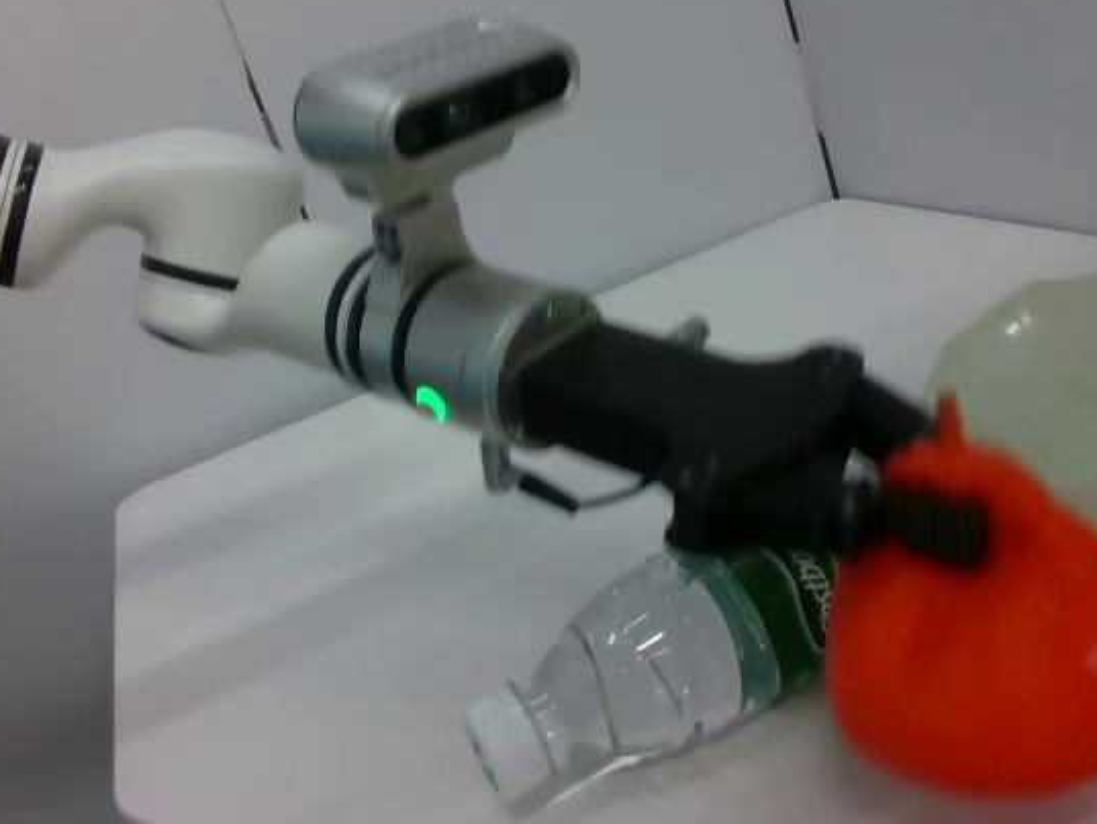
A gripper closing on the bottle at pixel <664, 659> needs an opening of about 0.057 m.
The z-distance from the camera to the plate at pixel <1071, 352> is 0.526 m.
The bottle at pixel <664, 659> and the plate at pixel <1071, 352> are 0.245 m apart.
